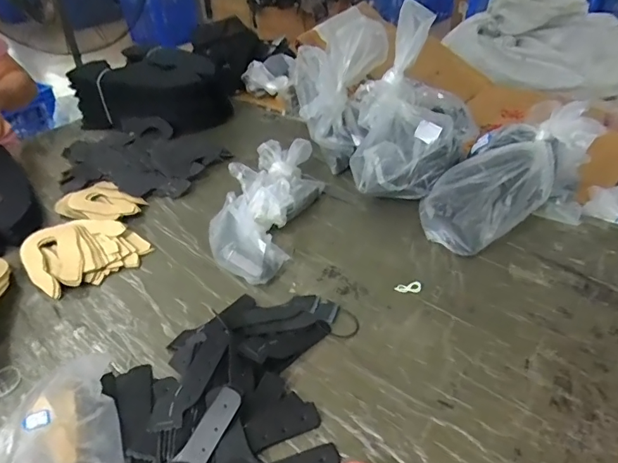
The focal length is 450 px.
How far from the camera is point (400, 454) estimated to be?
42.9 centimetres

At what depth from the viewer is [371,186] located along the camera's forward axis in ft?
2.341

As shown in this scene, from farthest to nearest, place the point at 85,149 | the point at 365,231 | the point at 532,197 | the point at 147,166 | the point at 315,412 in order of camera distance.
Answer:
the point at 85,149
the point at 147,166
the point at 365,231
the point at 532,197
the point at 315,412

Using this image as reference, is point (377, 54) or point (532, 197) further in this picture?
point (377, 54)

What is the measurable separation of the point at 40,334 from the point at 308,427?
372 millimetres

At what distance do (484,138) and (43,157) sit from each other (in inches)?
34.23

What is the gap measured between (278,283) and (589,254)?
427 millimetres

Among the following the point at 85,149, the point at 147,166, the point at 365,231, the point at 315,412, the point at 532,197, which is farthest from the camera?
the point at 85,149

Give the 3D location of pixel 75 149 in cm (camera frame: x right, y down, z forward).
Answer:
(-48.9, -17.2, 94.6)

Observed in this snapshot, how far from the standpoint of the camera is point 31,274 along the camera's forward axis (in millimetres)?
659

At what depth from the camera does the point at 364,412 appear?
467mm

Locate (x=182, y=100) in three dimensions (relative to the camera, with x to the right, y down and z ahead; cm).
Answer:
(-25.6, -26.5, 91.4)

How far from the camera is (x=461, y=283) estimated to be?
59.4 cm

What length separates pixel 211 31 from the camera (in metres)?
1.201

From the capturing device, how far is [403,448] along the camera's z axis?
43.2 centimetres

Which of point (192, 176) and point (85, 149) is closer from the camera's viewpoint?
point (192, 176)

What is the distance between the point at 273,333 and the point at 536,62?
1073mm

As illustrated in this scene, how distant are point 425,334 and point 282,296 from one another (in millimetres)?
192

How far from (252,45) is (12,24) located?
1461mm

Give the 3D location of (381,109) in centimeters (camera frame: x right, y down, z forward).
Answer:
(11.0, -18.6, 68.6)

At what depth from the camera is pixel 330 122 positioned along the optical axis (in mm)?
801

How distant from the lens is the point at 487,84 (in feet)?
3.502

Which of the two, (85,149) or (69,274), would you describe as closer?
(69,274)
